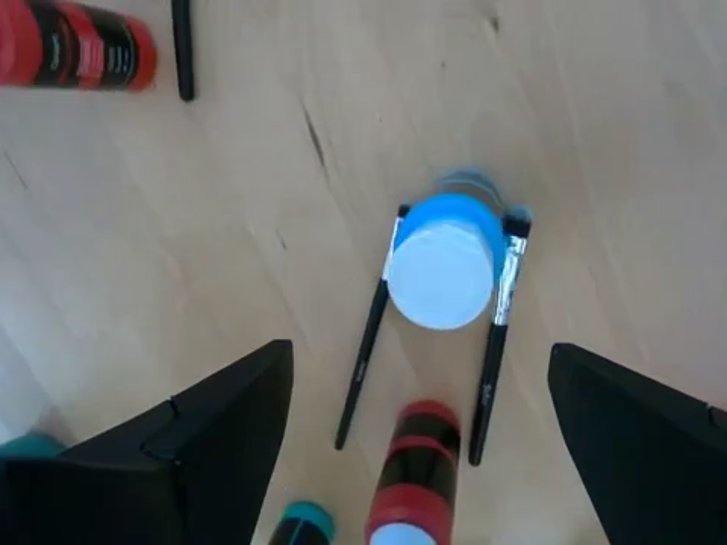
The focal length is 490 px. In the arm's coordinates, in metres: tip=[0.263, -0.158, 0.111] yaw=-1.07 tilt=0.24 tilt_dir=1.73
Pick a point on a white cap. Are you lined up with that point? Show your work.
White cap: pixel (441, 265)
Going straight down, the gripper lands at: (430, 329)
Offset right in the picture ≈ 0.002 m
Offset up in the picture ≈ 0.017 m
Picture right, in the arm's axes = (cos(yaw), sin(yaw)) = (cos(-1.07), sin(-1.07)) = (0.480, -0.877)
Picture up, in the arm's axes = (-sin(yaw), cos(yaw)) = (0.877, 0.480)
Move = offset right × picture right + offset up × picture up = 0.002 × (0.480, -0.877) + 0.017 × (0.877, 0.480) = (0.016, 0.006) m
Goal = tip + move = (0.263, -0.158) + (0.016, 0.006) = (0.279, -0.152) m
Length of the move = √(0.016² + 0.006²) = 0.017 m
Lined up (within 0.02 m)? 0.017 < 0.02, so yes
